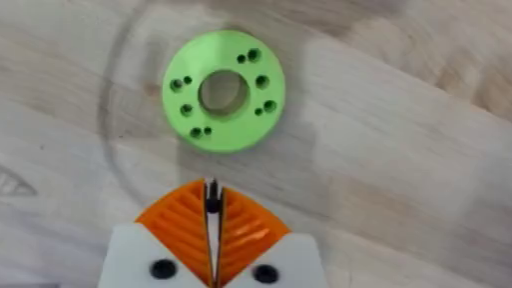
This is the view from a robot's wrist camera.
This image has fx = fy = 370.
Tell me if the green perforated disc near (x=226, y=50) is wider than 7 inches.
No.

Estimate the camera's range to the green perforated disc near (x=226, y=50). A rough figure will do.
10 inches.

